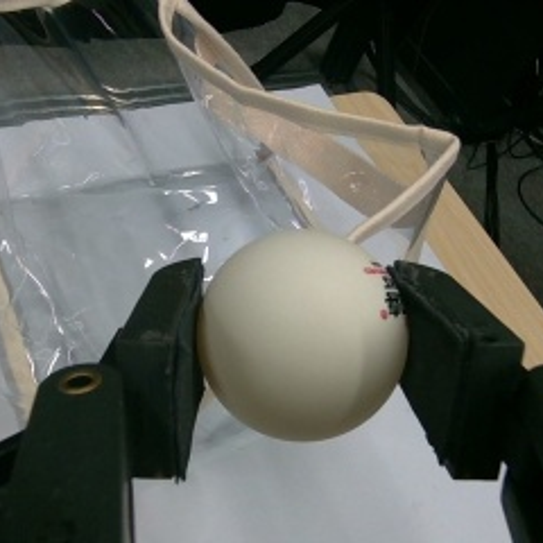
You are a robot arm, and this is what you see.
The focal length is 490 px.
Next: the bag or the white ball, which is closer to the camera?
the white ball
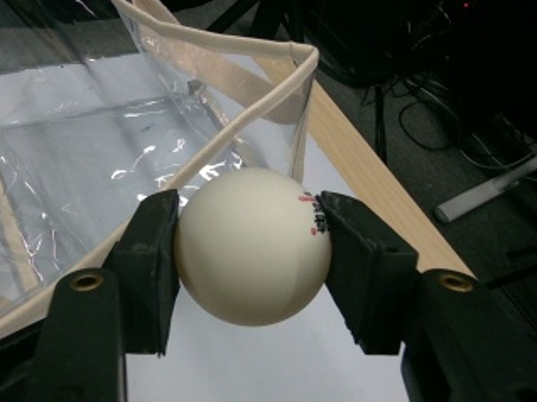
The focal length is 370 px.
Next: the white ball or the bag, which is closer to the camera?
the white ball
